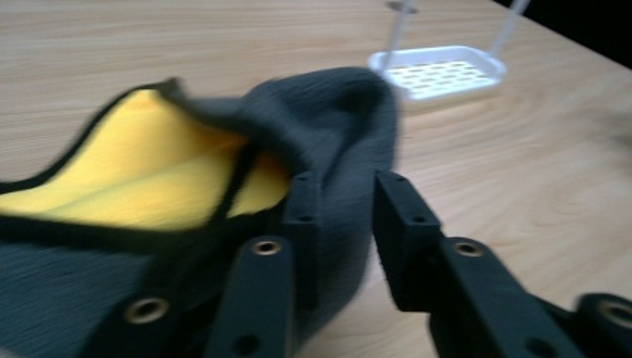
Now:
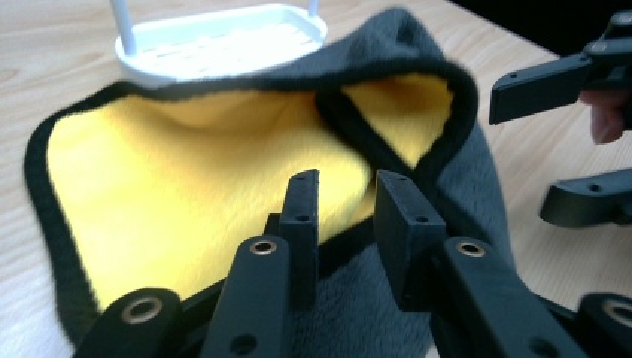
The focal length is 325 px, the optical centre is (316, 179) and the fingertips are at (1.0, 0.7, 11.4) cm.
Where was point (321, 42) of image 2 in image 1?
[496, 78]
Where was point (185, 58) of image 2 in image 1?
[403, 78]
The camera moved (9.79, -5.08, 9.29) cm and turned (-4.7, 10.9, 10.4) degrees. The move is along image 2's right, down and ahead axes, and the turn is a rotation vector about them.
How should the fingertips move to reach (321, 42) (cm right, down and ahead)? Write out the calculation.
In image 1: (496, 78)
Lens distortion: small
Corrected for the turn = (496, 78) rotated by (4.7, -10.9, -10.4) degrees = (405, 33)
Parallax in x = 405 - 321 = 84 px
Pixels from centre = 405 - 316 = 89 px
Depth = (focal length * move right - pixels from centre * move ahead) / parallax = (325 * 9.79 - 89 * 9.29) / 84 = (3181.75 - 826.81) / 84 = 2354.94 / 84 = 28.0 cm
Right of the camera = (x - centre x) * depth / focal length = (321 - 316) * 28.0 / 325 = 0.4 cm
Down from the camera = (y - centre y) * depth / focal length = (42 - 179) * 28.0 / 325 = -11.8 cm
From the fingertips = (right, down, depth) - fingertips = (0.4, -11.8, 28.0) - (1.0, 0.7, 11.4) = (-0.6, -12.5, 16.6) cm
Between the fingers? no
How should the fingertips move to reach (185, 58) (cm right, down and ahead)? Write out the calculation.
In image 1: (403, 78)
Lens distortion: small
Corrected for the turn = (403, 78) rotated by (4.7, -10.9, -10.4) degrees = (319, 42)
Parallax in x = 319 - 185 = 134 px
Pixels from centre = 319 - 316 = 3 px
Depth = (focal length * move right - pixels from centre * move ahead) / parallax = (325 * 9.79 - 3 * 9.29) / 134 = (3181.75 - 27.87) / 134 = 3153.88 / 134 = 23.5 cm
Right of the camera = (x - centre x) * depth / focal length = (185 - 316) * 23.5 / 325 = -9.5 cm
Down from the camera = (y - centre y) * depth / focal length = (58 - 179) * 23.5 / 325 = -8.7 cm
From the fingertips = (right, down, depth) - fingertips = (-9.5, -8.7, 23.5) - (1.0, 0.7, 11.4) = (-10.5, -9.4, 12.1) cm
Between the fingers? no
